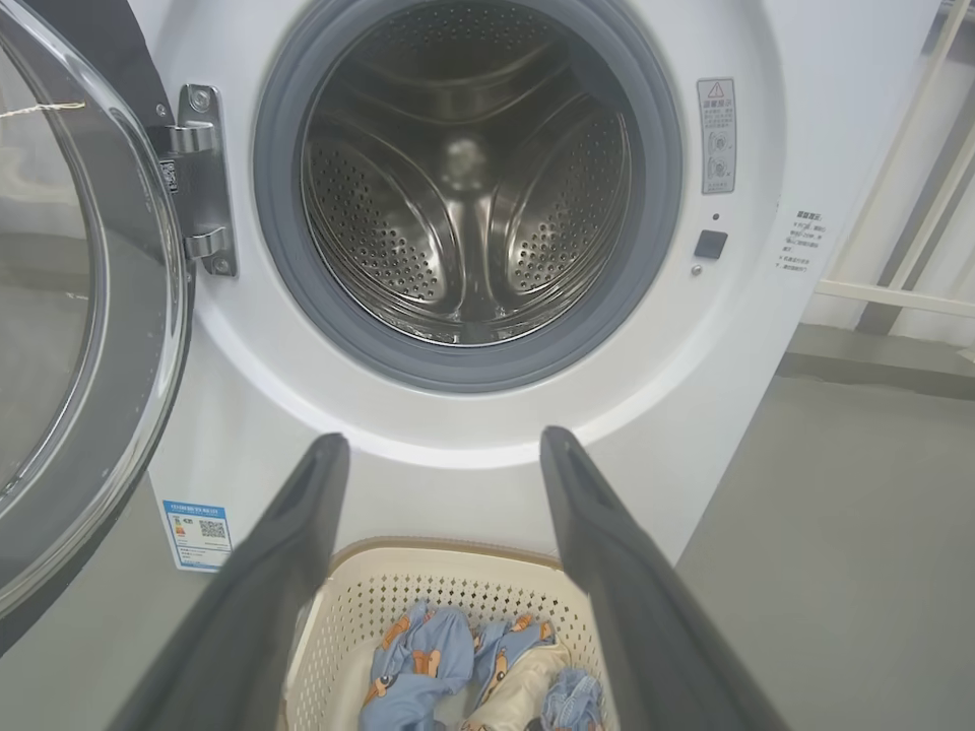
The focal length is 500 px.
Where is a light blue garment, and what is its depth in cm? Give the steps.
Pixel: (424, 658)
Edges: (373, 661), (466, 682)
Size in the image = √((466 - 373)² + (682 - 661)²) = 95 px
Actual size ≈ 9.3 cm
Depth = focal length × actual size / size in the image = 500 × 9.3 / 95 = 48.9 cm
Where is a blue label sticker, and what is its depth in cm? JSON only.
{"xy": [198, 521], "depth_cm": 55.3}
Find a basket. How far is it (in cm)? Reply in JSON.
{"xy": [501, 587], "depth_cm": 55.0}
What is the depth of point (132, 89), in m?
0.300
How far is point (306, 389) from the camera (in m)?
0.485
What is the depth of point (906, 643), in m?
0.657
